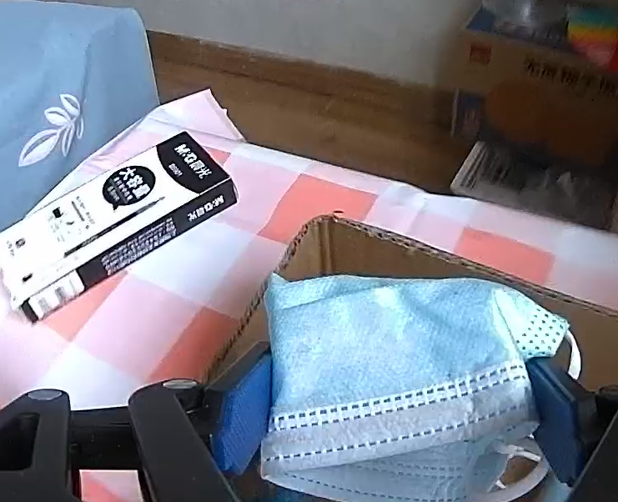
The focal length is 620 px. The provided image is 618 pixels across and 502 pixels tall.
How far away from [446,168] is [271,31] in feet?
1.715

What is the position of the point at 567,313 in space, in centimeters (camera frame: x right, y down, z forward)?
(10.4, 2.6, 23.6)

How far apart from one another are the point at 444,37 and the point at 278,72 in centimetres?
42.8

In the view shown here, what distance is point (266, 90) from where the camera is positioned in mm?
1447

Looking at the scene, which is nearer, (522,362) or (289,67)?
(522,362)

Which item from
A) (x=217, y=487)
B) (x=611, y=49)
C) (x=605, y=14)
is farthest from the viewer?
(x=605, y=14)

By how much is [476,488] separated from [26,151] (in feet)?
2.488

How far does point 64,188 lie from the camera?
416mm

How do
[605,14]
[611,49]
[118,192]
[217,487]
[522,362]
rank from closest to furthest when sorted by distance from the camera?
1. [217,487]
2. [522,362]
3. [118,192]
4. [611,49]
5. [605,14]

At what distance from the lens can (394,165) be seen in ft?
4.100

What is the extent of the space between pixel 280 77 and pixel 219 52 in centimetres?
18.0

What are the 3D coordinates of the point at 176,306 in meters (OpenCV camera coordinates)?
(-0.075, 0.031, 0.345)

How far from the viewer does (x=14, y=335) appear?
33.9 centimetres

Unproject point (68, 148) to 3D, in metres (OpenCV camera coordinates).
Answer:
(-0.329, -0.132, 0.792)

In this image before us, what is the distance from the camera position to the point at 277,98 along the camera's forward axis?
1.419 metres

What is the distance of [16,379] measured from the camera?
31.9cm

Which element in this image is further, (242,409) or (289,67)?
(289,67)

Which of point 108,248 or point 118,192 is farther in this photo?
point 118,192

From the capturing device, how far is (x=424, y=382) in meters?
0.124

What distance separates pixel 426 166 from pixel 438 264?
1014 millimetres

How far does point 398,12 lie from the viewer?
3.890ft

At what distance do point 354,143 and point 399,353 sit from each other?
1204 millimetres

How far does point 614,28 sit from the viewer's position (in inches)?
33.68
